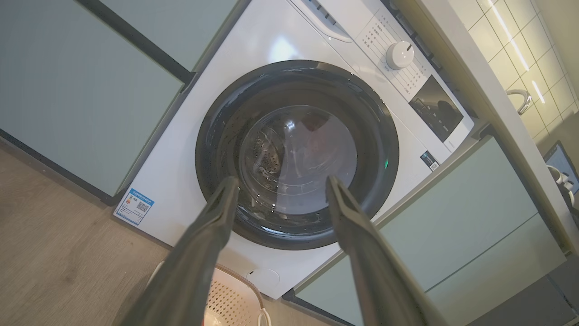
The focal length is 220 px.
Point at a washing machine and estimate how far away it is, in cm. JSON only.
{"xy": [320, 100], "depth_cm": 50.0}
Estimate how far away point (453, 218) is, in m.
0.678
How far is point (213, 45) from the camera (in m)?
0.450
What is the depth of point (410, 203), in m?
0.639
